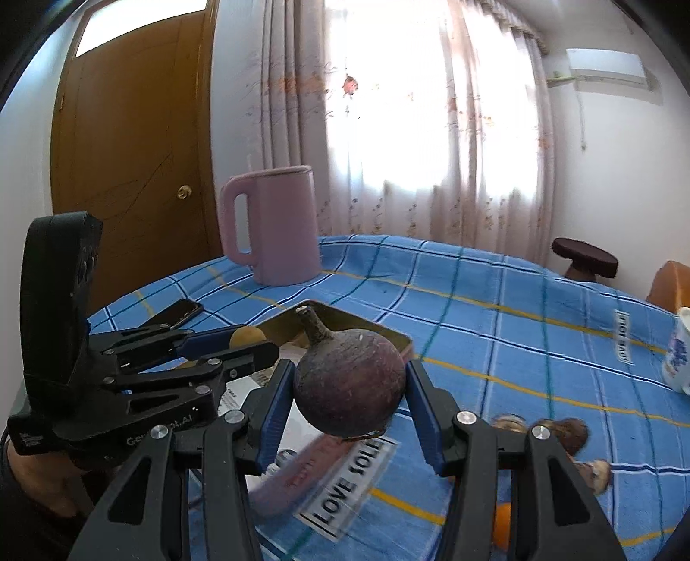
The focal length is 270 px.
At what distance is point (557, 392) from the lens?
0.20 m

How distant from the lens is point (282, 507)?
0.13 metres

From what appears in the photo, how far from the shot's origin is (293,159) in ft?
3.06

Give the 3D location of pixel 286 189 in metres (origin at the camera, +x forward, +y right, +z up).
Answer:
(0.419, -0.105, 0.184)

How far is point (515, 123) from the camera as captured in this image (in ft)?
4.32

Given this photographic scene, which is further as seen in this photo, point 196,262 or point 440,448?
point 196,262

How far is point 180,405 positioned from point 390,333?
203 millimetres

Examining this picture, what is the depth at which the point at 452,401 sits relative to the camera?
0.08 m

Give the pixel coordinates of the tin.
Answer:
[399,339]

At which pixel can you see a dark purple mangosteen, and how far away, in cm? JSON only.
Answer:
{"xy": [349, 389], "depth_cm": 9.1}

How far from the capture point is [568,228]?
169.9 centimetres

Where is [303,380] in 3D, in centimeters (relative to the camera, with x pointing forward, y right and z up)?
(9.8, -1.7, -3.3)

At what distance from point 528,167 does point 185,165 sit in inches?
87.92

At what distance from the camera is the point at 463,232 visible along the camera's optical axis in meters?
1.41

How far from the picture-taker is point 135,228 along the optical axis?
2.575 ft

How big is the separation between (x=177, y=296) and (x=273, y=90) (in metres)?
0.87

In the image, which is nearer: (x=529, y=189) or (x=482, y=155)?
(x=482, y=155)

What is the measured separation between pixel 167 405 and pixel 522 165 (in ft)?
7.37

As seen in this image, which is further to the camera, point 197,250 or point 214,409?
point 197,250
